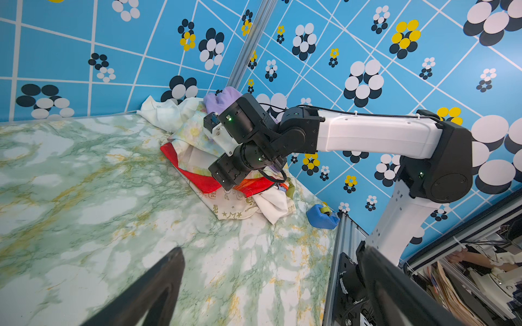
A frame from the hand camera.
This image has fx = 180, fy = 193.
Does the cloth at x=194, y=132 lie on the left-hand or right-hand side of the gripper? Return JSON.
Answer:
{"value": "left"}
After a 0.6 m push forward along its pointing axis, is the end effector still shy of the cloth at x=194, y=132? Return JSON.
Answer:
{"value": false}
